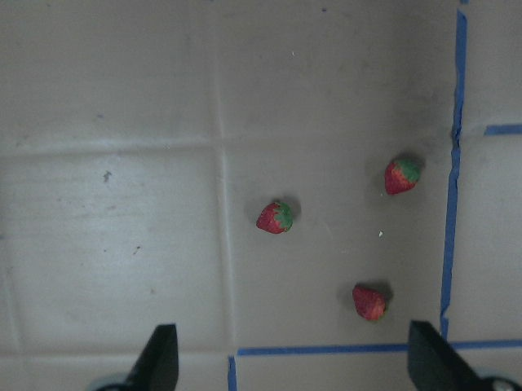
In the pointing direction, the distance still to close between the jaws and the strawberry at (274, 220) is 209mm.
